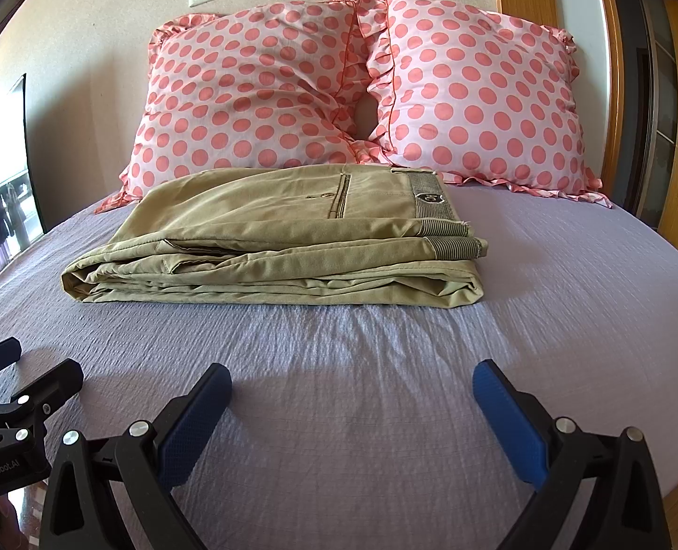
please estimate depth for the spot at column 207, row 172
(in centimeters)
31.3 centimeters

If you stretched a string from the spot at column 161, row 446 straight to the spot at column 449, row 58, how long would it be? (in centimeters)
51.0 centimeters

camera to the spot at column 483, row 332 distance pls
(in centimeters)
13.5 centimeters

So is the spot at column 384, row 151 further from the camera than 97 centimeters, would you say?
no

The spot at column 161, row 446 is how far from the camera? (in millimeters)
57 millimeters

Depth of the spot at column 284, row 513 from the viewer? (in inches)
2.7 inches

